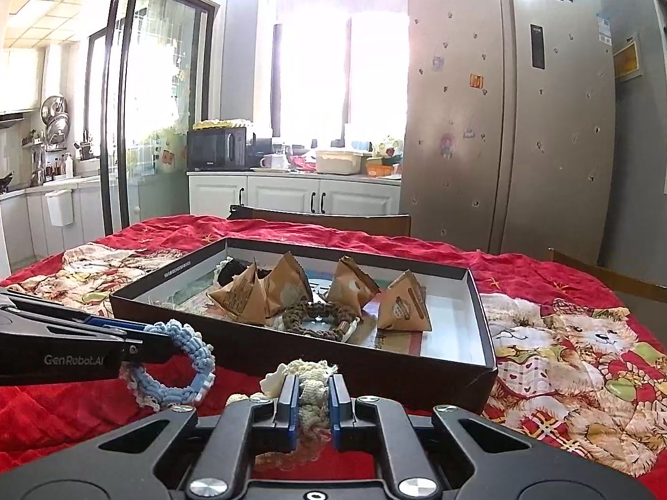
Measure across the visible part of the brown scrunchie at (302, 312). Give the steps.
True size ≈ 5.8 cm
Opposite edges: (283, 313), (350, 324)
Size in the image = √((350 − 283)² + (324 − 313)²) = 68 px
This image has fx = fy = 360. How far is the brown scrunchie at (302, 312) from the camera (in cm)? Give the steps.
Distance = focal length × true size / size in the image = 360 × 5.8 / 68 = 30.7 cm
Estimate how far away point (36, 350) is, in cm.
10.3
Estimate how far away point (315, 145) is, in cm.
217.5
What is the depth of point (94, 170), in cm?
282.3
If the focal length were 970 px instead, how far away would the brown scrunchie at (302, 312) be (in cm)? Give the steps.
Distance = focal length × true size / size in the image = 970 × 5.8 / 68 = 82.7 cm
